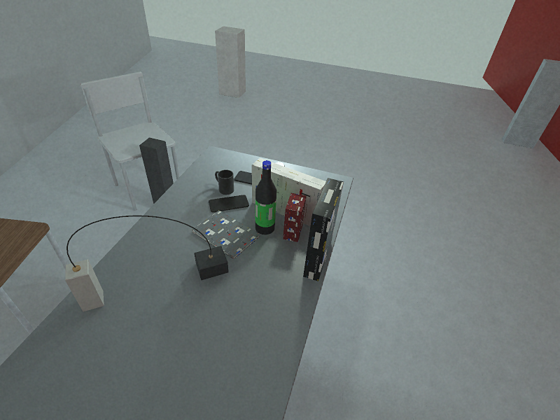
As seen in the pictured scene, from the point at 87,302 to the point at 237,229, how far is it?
54.5 cm

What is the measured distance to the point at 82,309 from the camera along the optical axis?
104.7cm

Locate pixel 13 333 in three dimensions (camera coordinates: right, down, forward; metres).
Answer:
(-1.439, 0.668, 1.898)

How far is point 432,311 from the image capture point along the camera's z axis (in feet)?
6.997

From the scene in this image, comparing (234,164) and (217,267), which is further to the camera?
(234,164)

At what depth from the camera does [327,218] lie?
0.998 m

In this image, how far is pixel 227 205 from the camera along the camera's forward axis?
1.446 metres

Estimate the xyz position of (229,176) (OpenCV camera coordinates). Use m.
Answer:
(-0.216, -0.147, 1.518)

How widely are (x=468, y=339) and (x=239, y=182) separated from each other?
1584 millimetres

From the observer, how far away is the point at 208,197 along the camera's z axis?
1.494 meters

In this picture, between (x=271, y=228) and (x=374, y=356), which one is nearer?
(x=271, y=228)

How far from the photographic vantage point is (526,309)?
2174 mm

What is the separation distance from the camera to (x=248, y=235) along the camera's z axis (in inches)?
51.80

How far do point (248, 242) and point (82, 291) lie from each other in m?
0.543

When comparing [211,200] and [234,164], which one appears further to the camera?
[234,164]

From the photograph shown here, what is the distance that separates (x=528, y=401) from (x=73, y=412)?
2022mm

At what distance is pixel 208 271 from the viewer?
114.8cm
